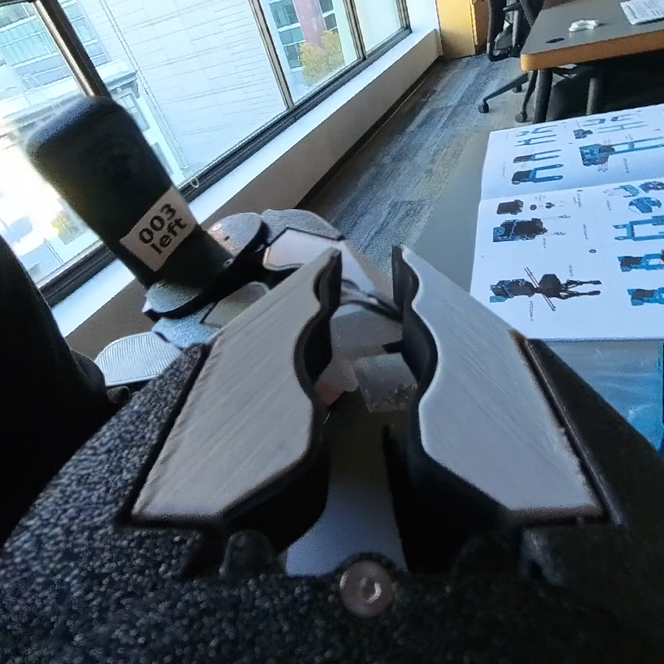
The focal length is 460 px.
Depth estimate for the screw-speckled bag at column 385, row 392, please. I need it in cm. Looks like 21.2 cm.
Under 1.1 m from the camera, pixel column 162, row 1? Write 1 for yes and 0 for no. 0
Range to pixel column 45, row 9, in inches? I'd say 60.8 in.
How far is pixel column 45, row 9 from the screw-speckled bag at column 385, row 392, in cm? Straight line: 199.6 cm.
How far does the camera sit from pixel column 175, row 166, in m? Its depth is about 2.149 m.
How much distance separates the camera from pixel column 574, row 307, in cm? The depth is 30.6 cm.
